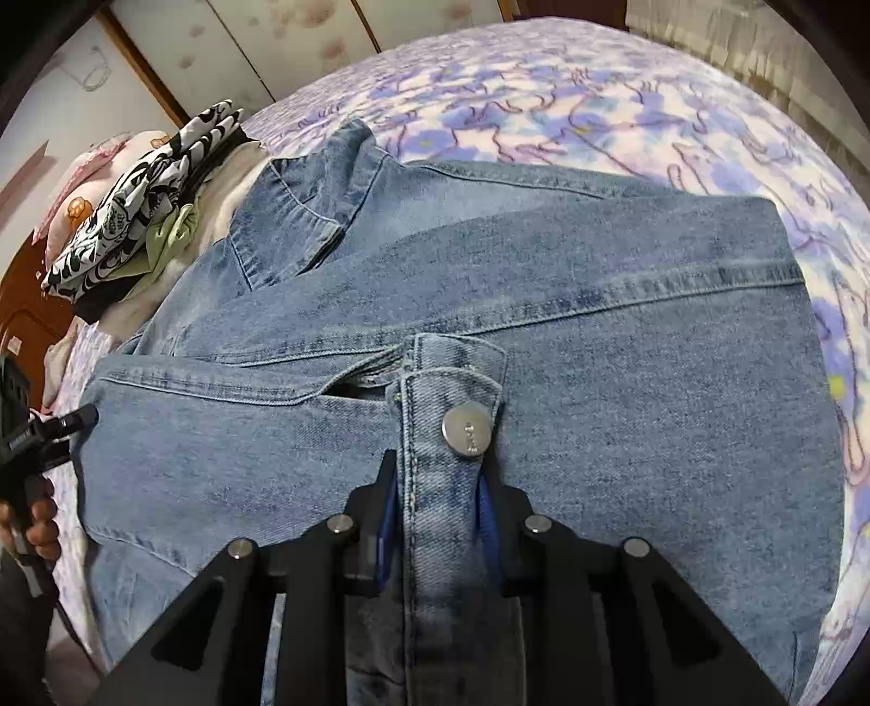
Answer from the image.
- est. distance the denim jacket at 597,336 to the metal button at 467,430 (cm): 6.4
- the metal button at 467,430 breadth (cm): 1.7
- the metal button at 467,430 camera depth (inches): 4.3
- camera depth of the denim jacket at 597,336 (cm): 12.0
